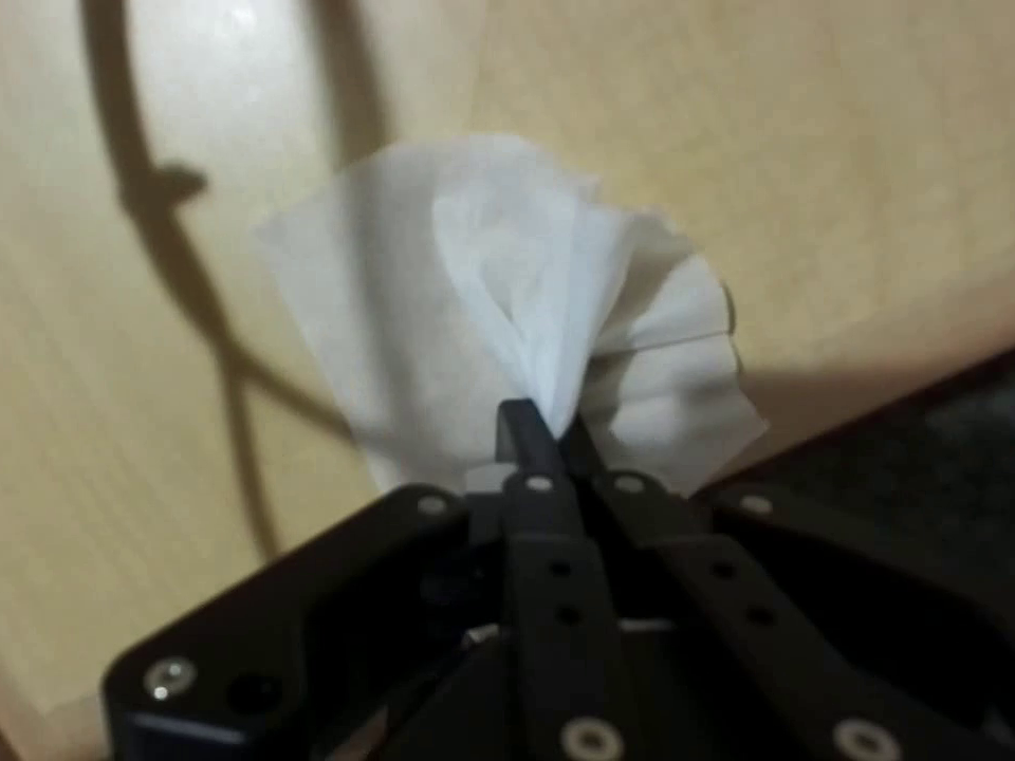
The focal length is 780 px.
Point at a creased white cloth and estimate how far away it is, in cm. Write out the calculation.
Pixel: (482, 289)
Edge pixels: (347, 416), (689, 243)
Apparent size = √((689 − 347)² + (416 − 243)²) = 383 px
Actual size ≈ 8.2 cm
Distance = focal length × actual size ÷ apparent size = 780 × 8.2 ÷ 383 = 16.7 cm
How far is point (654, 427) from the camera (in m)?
0.159
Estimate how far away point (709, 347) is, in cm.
15.6
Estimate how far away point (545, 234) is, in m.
0.149
